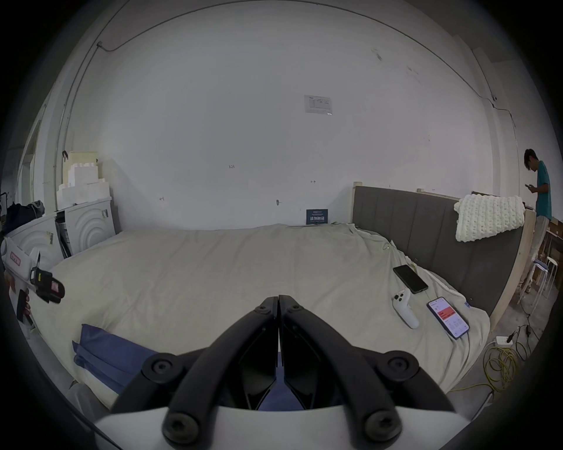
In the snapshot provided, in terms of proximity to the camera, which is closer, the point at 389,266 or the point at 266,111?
the point at 389,266

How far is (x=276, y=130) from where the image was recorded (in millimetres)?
1105

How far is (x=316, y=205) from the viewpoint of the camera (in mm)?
1271

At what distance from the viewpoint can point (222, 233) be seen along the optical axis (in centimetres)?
106.0

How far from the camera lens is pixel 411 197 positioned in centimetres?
58.4

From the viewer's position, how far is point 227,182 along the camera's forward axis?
1.18 metres

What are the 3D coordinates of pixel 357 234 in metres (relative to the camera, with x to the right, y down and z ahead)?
(0.432, 0.053, 0.897)

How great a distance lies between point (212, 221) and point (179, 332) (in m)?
1.02

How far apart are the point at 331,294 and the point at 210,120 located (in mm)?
1355

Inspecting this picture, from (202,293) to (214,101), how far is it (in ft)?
4.34

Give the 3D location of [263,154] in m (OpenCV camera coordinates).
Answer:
(-0.137, -0.518, 1.146)

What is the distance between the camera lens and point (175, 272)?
0.57 m

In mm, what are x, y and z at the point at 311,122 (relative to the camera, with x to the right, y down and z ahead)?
(228, -785, 1103)

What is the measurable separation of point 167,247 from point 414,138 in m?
2.22

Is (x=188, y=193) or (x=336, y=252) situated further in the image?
(x=188, y=193)

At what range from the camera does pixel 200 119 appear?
102.6 centimetres

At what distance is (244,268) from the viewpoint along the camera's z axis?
0.62m

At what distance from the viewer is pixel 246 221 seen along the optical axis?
4.137 feet

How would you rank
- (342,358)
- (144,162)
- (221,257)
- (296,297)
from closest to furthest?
(342,358), (296,297), (221,257), (144,162)

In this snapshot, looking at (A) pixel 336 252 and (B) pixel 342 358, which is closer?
(B) pixel 342 358

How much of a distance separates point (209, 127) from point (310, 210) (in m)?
1.02

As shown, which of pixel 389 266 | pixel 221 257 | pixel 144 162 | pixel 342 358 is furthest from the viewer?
pixel 144 162

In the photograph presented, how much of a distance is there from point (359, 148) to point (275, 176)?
0.73 meters
